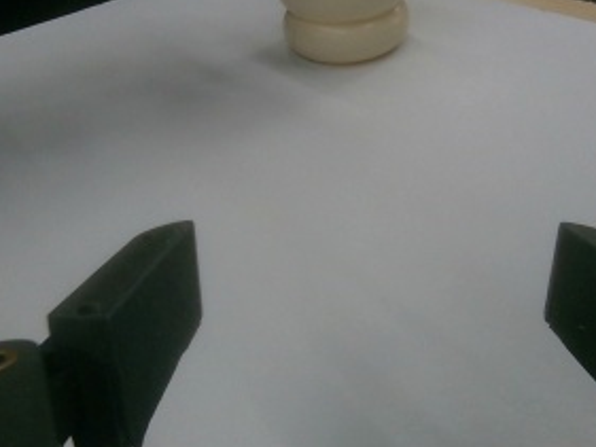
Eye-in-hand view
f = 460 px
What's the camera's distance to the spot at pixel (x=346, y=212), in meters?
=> 0.243 m
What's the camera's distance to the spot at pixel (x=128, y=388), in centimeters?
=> 7.0 cm
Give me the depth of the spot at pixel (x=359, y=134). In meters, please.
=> 0.290 m
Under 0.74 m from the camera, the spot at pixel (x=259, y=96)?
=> yes
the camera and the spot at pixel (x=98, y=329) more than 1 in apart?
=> yes
